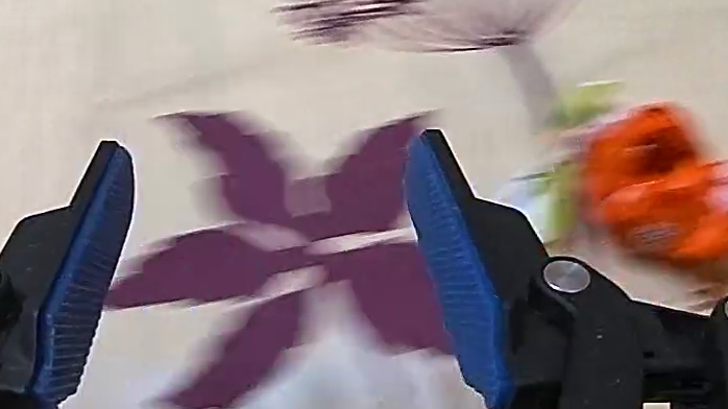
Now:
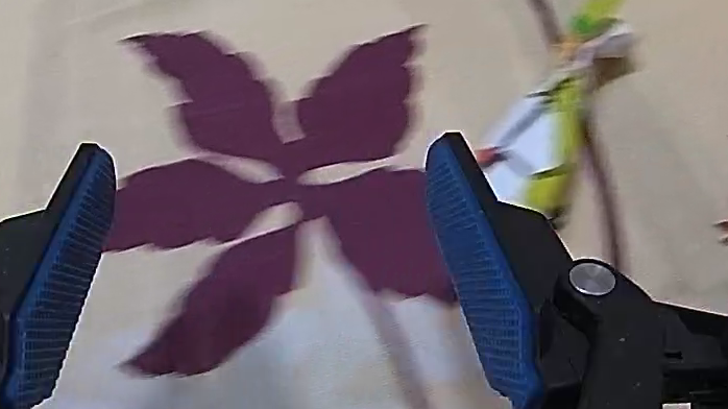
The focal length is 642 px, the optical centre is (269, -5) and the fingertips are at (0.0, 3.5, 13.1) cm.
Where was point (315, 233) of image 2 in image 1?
[331, 294]
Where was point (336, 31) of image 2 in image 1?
[354, 115]
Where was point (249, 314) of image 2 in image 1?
[269, 363]
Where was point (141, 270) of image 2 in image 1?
[166, 321]
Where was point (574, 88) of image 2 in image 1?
[571, 170]
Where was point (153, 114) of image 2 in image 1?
[184, 186]
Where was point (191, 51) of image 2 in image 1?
[217, 130]
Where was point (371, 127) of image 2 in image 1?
[385, 202]
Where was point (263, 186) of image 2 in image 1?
[284, 252]
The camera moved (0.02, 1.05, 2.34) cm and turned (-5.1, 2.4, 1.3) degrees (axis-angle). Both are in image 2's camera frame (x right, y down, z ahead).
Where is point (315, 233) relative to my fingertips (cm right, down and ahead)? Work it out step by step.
Match in image 1: (331, 294)
Lens distortion: too large to triangulate
Depth by eye: about 15.7 cm
Right of the camera: about 1.2 cm
Down from the camera: about 6.1 cm
Offset = (right, down, depth) - fingertips = (1.2, 6.1, 15.7) - (0.0, 3.5, 13.1) = (1.2, 2.6, 2.6) cm
Would the fingertips close on that exact spot? no
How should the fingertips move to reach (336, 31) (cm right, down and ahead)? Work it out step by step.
Match in image 1: (354, 115)
Lens distortion: small
With the camera's turn undone = (354, 115) rotated by (5.1, -2.4, -1.3) degrees = (328, 55)
Disparity in y = 55 - 31 = 24 px
Pixels from centre = 55 - (-5) = 60 px
Depth = (focal length * move down - pixels from centre * move ahead) / disparity = (642 * 1.05 - 60 * 2.34) / 24 = (674.1 - 140.4) / 24 = 533.7 / 24 = 22.2 cm
Right of the camera = (x - centre x) * depth / focal length = (336 - 269) * 22.2 / 642 = 2.3 cm
Down from the camera = (y - centre y) * depth / focal length = (31 - (-5)) * 22.2 / 642 = 1.2 cm
Offset = (right, down, depth) - fingertips = (2.3, 1.2, 22.2) - (0.0, 3.5, 13.1) = (2.3, -2.3, 9.1) cm
Would the fingertips close on that exact spot? no
